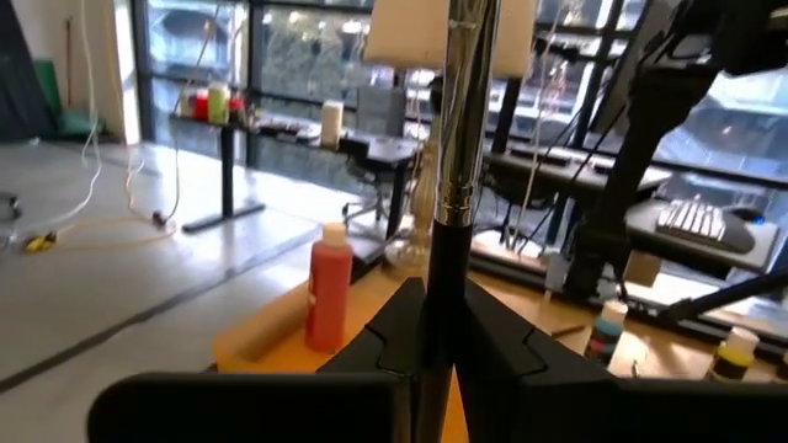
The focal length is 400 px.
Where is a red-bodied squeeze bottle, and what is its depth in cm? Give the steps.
Pixel: (333, 252)
Edges: (309, 285), (347, 289)
Size in the image = √((347 - 309)² + (289 - 285)²) = 38 px
True size ≈ 4.5 cm
Distance = focal length × true size / size in the image = 400 × 4.5 / 38 = 47.4 cm
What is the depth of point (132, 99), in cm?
431.6
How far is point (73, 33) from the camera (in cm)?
403.8
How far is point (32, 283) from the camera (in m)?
1.954
